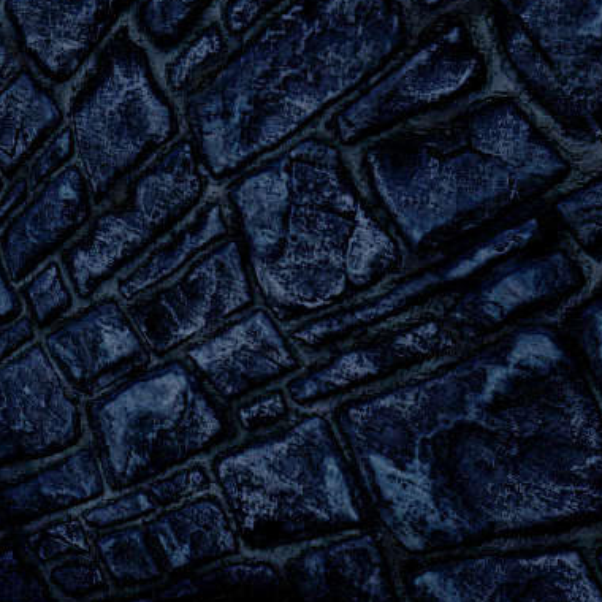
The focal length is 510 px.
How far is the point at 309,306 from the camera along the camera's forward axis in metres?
2.69

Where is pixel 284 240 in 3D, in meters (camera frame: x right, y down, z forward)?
(-0.10, -0.33, 2.67)

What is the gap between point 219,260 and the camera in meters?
2.86

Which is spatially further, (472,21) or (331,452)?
(331,452)

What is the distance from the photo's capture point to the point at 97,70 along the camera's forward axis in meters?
2.95

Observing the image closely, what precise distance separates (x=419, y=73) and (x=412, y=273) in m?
0.90

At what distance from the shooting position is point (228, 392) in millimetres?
3027

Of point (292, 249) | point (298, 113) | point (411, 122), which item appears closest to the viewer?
point (411, 122)

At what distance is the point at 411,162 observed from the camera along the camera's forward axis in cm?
232

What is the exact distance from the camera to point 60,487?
3.89 m

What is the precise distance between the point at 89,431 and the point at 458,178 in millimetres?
2989

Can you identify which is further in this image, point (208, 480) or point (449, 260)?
point (208, 480)

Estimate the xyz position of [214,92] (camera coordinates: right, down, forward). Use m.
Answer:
(-0.48, -1.15, 2.65)

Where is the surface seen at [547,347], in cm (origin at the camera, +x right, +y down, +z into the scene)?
(102, 18, 227)

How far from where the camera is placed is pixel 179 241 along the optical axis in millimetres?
2955

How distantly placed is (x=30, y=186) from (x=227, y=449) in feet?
7.47

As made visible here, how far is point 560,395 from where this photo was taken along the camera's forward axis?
2.30 m

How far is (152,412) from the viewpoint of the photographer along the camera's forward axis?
10.9 feet

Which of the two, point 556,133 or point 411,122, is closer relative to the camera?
point 556,133

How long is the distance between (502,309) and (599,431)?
1.96 feet

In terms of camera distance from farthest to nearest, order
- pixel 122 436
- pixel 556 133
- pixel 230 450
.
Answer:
pixel 122 436 → pixel 230 450 → pixel 556 133

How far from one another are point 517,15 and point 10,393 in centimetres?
419

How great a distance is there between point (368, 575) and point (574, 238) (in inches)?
78.3
